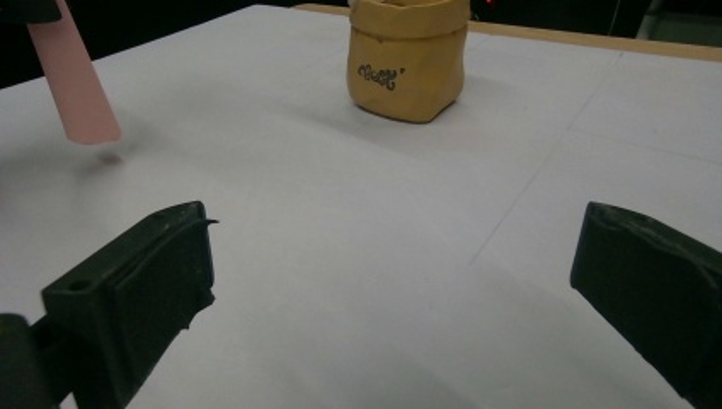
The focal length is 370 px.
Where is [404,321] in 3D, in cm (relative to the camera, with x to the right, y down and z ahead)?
(1.7, 4.6, 14.5)

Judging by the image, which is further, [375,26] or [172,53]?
[172,53]

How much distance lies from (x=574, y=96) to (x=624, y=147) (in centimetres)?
6.8

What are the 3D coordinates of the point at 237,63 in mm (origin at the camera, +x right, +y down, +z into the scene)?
(-129, -148, 388)

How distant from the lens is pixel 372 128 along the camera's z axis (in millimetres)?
261

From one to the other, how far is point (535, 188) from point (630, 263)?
0.435ft

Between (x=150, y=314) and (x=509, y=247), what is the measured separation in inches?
5.78

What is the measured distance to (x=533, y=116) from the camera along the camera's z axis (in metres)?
0.251

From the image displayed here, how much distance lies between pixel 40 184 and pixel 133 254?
256 mm

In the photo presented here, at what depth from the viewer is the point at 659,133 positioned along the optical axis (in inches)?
8.73

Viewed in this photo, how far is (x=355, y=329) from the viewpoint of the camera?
5.70 inches

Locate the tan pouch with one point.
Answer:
(407,57)

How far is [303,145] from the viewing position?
0.252 metres

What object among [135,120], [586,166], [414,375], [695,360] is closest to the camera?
[695,360]

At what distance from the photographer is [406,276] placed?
0.529 ft

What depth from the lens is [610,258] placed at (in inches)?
2.99

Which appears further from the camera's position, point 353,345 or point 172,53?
point 172,53

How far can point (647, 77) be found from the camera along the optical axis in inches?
10.93
